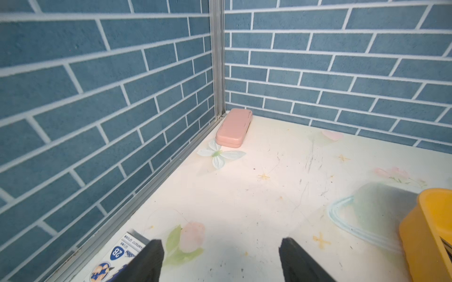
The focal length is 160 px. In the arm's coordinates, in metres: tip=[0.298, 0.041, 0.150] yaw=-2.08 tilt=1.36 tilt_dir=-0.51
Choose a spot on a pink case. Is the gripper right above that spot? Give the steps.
Pink case: pixel (231, 133)
Going straight down, the gripper lands: below the picture
Gap right in the picture ≈ 0.026 m
Gap up in the picture ≈ 0.294 m
Picture right, in the arm's axes = (cos(yaw), sin(yaw)) = (cos(-2.08), sin(-2.08)) = (-0.487, -0.873)
Picture up, in the arm's axes = (-sin(yaw), cos(yaw)) = (0.873, -0.487)
Move = gap right × picture right + gap up × picture up = 0.026 × (-0.487, -0.873) + 0.294 × (0.873, -0.487) = (0.244, -0.166) m
Goal = tip + move = (0.298, 0.041) + (0.244, -0.166) = (0.542, -0.125) m
Length of the move = √(0.244² + (-0.166)²) = 0.295 m
Lined up (within 0.02 m)? 0.295 ≥ 0.02, so no
